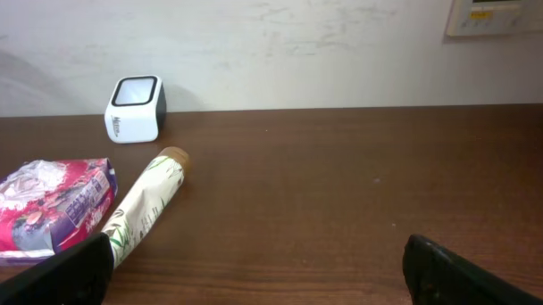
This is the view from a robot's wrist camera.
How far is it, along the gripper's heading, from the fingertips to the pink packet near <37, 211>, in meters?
0.156 meters
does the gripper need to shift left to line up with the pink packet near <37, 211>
Yes
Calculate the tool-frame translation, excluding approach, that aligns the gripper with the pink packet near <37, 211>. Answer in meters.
Left: 0.214 meters, then down: 0.107 meters
